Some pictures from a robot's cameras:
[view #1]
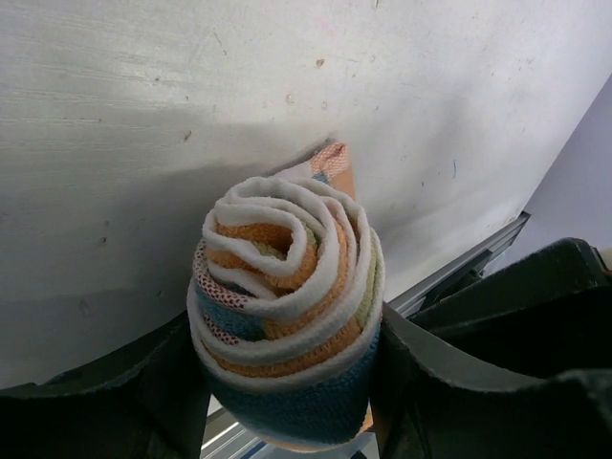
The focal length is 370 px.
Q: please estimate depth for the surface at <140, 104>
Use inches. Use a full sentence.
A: The picture puts the surface at <140, 104> at a depth of 3.4 inches.
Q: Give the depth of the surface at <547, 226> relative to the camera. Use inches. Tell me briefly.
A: The depth of the surface at <547, 226> is 26.9 inches.
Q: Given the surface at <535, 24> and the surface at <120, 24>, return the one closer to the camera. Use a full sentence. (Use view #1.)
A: Of the surface at <535, 24> and the surface at <120, 24>, the lower depth value goes to the surface at <120, 24>.
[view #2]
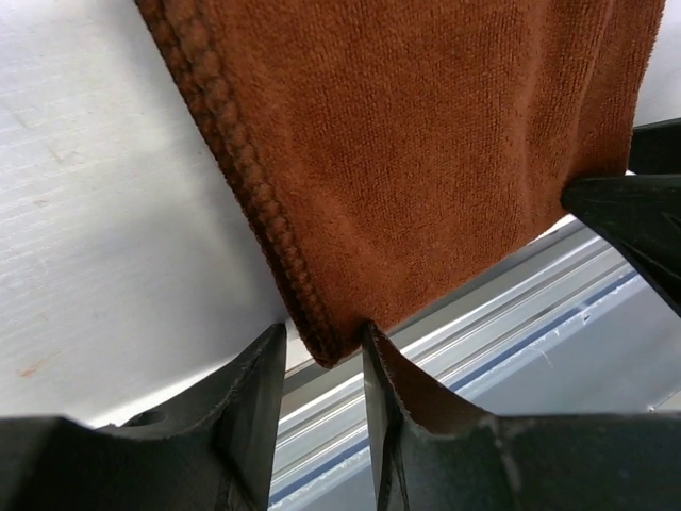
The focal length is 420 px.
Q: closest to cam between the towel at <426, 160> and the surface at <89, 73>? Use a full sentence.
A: Of the towel at <426, 160> and the surface at <89, 73>, the shallower in depth is the surface at <89, 73>.
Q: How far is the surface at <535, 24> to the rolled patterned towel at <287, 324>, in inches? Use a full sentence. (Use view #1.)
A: The straight-line distance between the surface at <535, 24> and the rolled patterned towel at <287, 324> is 10.0 inches.
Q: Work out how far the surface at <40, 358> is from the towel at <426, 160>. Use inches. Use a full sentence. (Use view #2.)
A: The Euclidean distance from the surface at <40, 358> to the towel at <426, 160> measures 4.8 inches.
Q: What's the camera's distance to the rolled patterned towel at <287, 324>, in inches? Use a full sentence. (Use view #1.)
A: The distance between the camera and the rolled patterned towel at <287, 324> comes out to 3.4 inches.
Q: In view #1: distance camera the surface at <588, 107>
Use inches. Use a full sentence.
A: Measured from the camera, the surface at <588, 107> is 21.4 inches away.
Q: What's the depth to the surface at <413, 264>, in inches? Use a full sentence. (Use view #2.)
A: The surface at <413, 264> appears at a camera distance of 6.0 inches.
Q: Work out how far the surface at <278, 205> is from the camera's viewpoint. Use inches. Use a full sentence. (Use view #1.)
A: The range from the camera to the surface at <278, 205> is 3.8 inches.
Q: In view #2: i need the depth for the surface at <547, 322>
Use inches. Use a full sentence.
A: The camera sees the surface at <547, 322> at a depth of 10.3 inches.
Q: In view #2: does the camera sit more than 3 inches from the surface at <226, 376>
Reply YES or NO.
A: YES.
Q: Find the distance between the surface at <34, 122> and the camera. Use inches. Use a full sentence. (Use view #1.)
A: The surface at <34, 122> has a depth from the camera of 2.9 inches.
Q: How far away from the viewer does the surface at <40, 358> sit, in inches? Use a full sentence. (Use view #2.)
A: In camera coordinates, the surface at <40, 358> has a depth of 4.3 inches.
